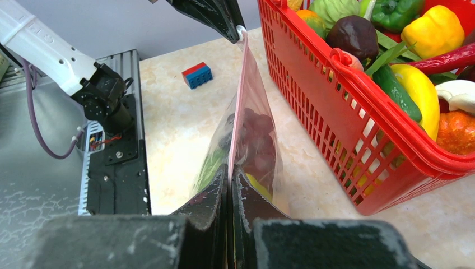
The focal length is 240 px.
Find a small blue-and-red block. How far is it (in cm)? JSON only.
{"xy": [196, 75], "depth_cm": 59.2}
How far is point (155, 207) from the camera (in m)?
0.437
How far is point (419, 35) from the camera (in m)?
0.392
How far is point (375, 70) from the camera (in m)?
0.300
